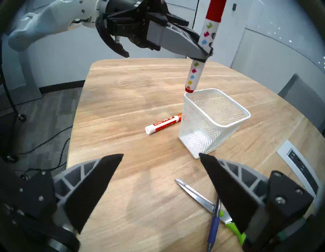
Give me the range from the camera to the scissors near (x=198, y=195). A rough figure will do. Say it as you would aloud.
one hundred ninety-two millimetres
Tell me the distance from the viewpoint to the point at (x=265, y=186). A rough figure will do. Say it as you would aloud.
fifty-four millimetres
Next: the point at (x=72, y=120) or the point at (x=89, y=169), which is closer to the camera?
the point at (x=89, y=169)
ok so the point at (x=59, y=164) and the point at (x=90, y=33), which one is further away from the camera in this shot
the point at (x=90, y=33)
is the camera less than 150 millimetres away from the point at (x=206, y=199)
nope
